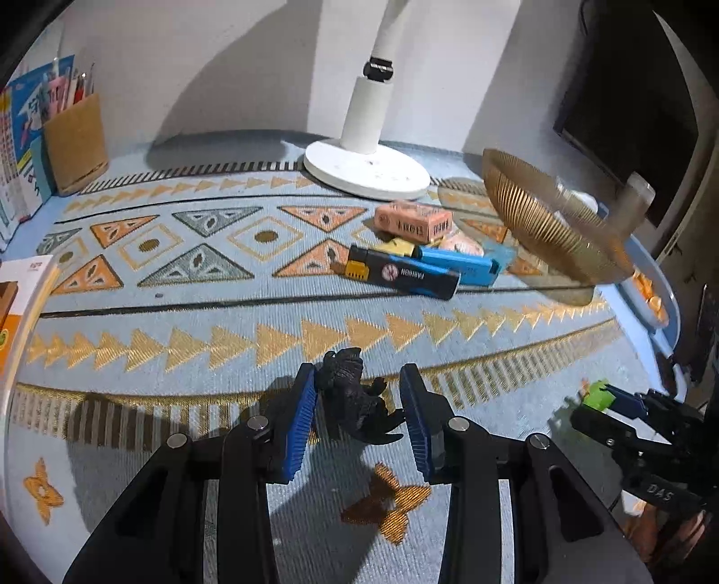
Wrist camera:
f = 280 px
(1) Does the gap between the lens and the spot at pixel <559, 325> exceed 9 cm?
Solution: Yes
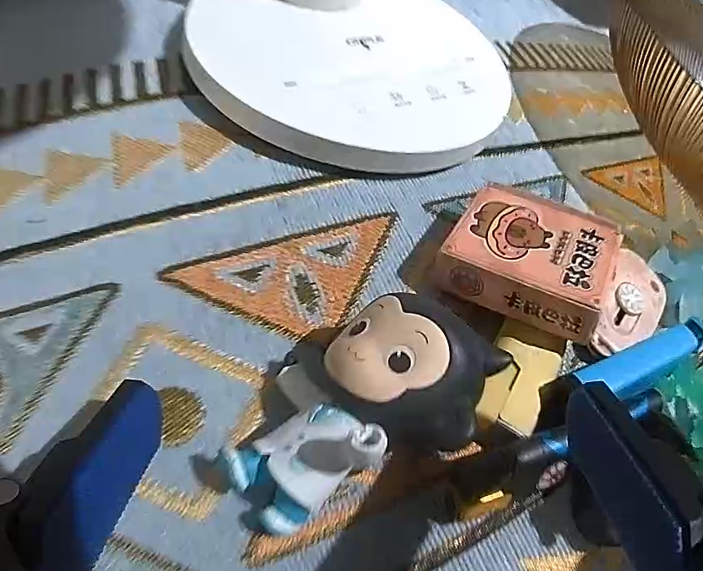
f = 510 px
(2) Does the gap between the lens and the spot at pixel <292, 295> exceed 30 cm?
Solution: No
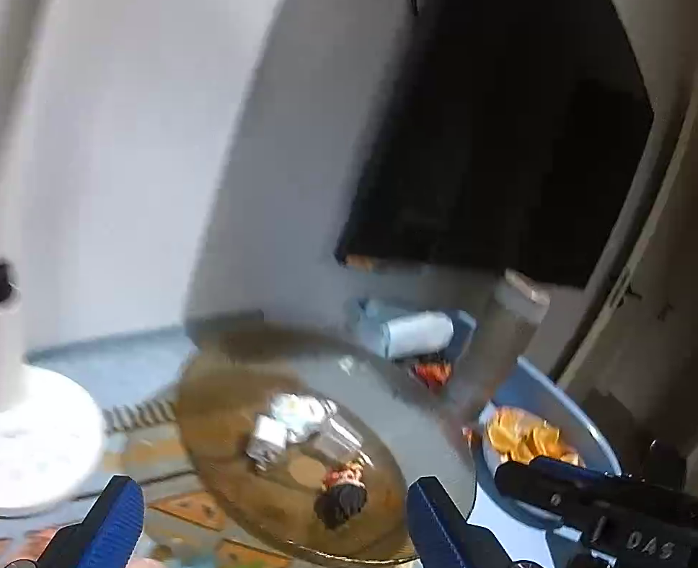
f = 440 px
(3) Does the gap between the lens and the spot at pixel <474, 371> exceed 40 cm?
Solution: Yes
